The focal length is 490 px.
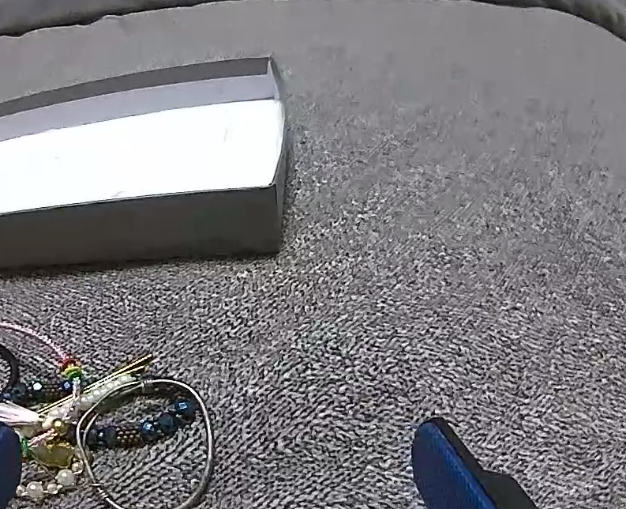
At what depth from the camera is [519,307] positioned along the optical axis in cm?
19.6

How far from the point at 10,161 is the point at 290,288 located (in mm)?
272

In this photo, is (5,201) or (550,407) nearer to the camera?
(550,407)

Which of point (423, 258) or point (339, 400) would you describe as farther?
point (423, 258)

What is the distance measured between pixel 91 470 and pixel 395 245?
0.162 meters

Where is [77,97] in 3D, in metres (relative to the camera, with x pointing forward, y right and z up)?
(0.349, -0.186, 0.133)

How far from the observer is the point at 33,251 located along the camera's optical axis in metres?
0.213

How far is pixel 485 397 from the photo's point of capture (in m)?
0.168

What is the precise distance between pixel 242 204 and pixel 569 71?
44.1 centimetres

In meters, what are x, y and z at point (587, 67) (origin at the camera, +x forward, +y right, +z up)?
(0.477, 0.333, 0.219)

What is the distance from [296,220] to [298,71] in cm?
23.2

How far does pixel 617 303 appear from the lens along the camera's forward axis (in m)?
0.198

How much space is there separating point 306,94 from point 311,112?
0.040 metres

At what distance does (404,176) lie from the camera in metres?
0.277

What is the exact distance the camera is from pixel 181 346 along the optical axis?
0.181m

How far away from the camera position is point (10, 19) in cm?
68.0

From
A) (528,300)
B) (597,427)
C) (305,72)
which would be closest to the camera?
(597,427)

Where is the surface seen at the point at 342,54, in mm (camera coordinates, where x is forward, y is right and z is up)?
(461, 37, 199)

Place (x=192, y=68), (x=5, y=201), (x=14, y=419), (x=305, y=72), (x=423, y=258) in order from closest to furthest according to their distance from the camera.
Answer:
(x=14, y=419) → (x=423, y=258) → (x=5, y=201) → (x=192, y=68) → (x=305, y=72)

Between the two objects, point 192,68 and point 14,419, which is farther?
point 192,68

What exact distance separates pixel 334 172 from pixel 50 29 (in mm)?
679

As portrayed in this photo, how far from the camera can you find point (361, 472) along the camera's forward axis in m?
0.148

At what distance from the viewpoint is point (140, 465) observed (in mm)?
142
